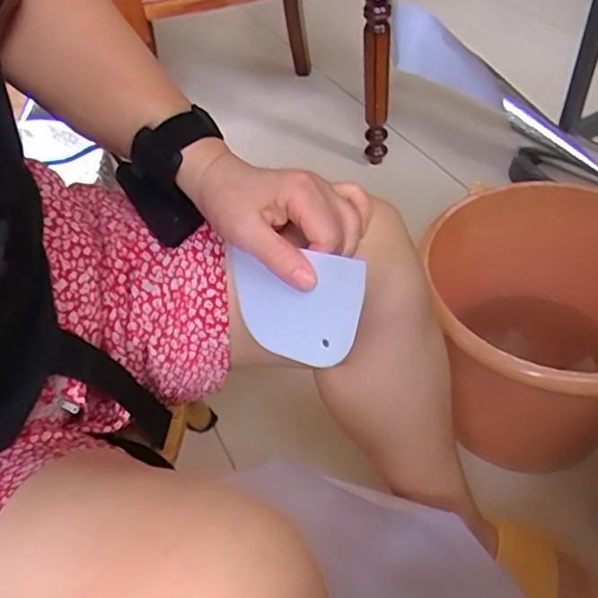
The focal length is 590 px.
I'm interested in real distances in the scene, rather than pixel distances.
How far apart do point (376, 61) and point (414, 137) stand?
0.753 ft

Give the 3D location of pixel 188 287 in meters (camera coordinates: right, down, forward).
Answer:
(-0.081, -0.008, 0.435)

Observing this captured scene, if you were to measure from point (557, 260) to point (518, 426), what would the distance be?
204 millimetres

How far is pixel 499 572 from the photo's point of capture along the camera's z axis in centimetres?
53.6

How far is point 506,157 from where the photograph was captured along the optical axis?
1.09 m

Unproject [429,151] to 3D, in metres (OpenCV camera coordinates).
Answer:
(0.257, -0.291, 1.171)

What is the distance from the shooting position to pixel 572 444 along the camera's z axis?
67.4 cm

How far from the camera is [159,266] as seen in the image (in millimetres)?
437

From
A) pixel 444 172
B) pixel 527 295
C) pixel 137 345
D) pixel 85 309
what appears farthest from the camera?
pixel 444 172

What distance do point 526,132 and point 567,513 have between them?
67.8 cm

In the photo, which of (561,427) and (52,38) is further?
(561,427)

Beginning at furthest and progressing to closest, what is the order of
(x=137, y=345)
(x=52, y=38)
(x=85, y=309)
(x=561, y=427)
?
(x=561, y=427)
(x=137, y=345)
(x=85, y=309)
(x=52, y=38)

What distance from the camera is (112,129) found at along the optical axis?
0.39 m

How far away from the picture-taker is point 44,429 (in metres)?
0.38

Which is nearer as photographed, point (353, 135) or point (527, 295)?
point (527, 295)

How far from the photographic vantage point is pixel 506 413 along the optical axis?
0.66m

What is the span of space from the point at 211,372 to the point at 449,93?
991 millimetres

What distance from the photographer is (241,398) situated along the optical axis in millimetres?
717

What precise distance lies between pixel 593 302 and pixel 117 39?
1.981 ft

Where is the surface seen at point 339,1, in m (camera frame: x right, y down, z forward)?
(0.084, -0.609, 1.216)

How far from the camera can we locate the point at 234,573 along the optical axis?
9.83 inches

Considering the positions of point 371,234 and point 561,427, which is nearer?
point 371,234

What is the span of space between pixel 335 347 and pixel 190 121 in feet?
0.58
